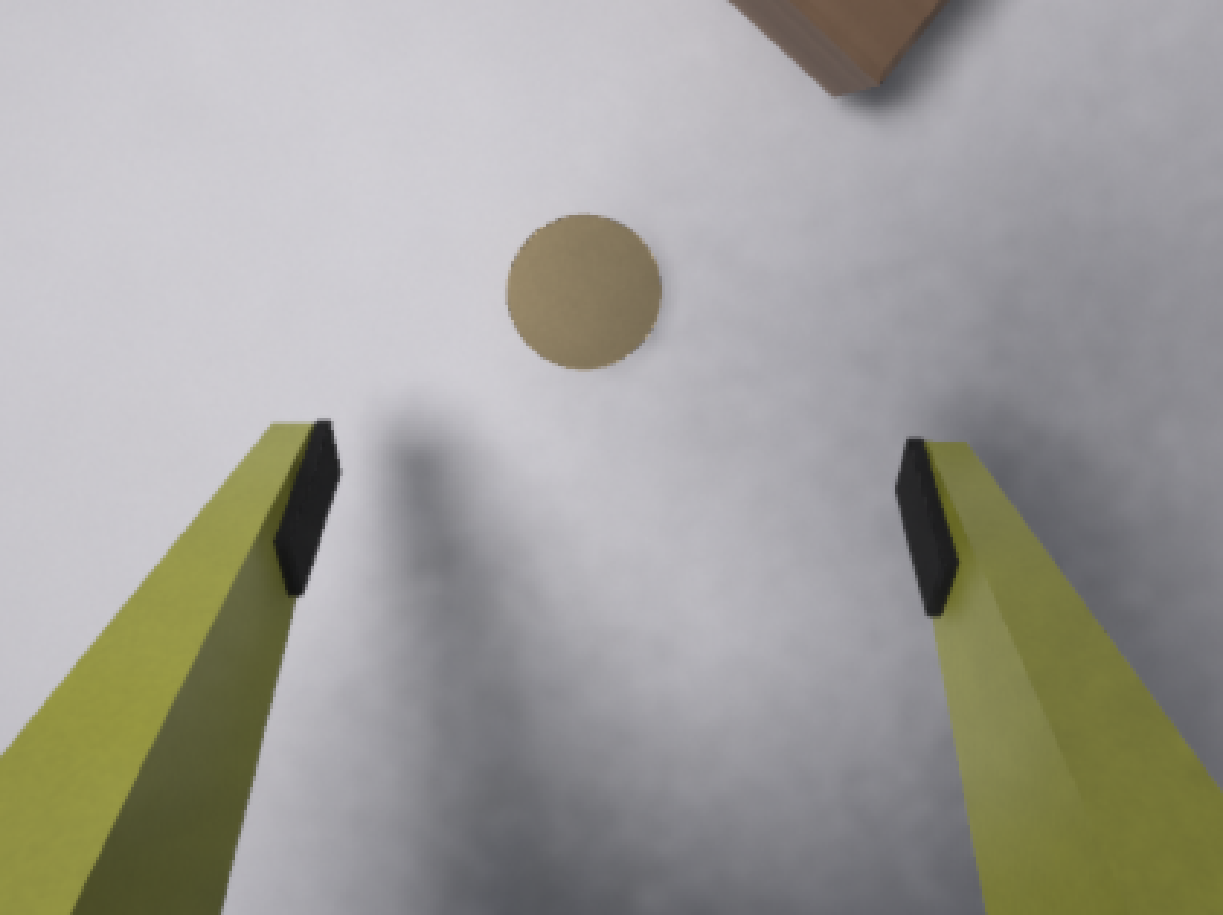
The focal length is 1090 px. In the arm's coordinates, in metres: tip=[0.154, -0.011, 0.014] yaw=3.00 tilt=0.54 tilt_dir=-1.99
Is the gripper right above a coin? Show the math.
Coin: at (585, 291)
Spot straight below the gripper: (583, 402)
Offset right in the picture: about -0.001 m
Offset up in the picture: about 0.016 m
Picture right, in the arm's axes = (cos(yaw), sin(yaw)) = (cos(3.00), sin(3.00)) = (-0.990, 0.141)
Picture up, in the arm's axes = (-sin(yaw), cos(yaw)) = (-0.141, -0.990)
Move = offset right * picture right + offset up * picture up = -0.001 * (-0.990, 0.141) + 0.016 * (-0.141, -0.990) = (-0.001, -0.016) m
Target = tip + move = (0.154, -0.011) + (-0.001, -0.016) = (0.153, -0.027) m
Length of the move = sqrt((-0.001)^2 + (-0.016)^2) = 0.016 m
Lined up (within 0.02 m)? 0.016 < 0.02, so yes
